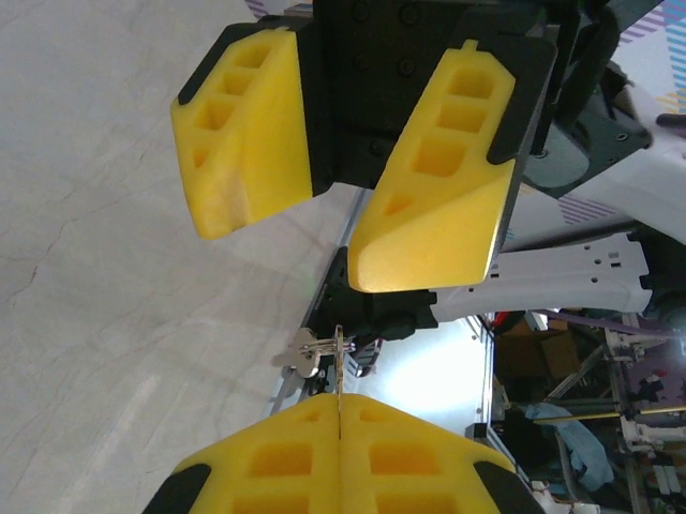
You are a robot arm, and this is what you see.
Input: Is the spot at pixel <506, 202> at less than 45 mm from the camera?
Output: no
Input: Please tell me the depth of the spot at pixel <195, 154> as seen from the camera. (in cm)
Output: roughly 10.5 cm
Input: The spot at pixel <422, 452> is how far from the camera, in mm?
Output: roughly 69 mm
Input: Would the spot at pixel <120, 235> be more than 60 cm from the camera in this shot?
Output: no
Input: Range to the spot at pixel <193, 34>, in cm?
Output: roughly 46.6 cm
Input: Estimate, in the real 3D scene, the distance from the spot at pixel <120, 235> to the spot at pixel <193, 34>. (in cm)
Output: roughly 26.1 cm
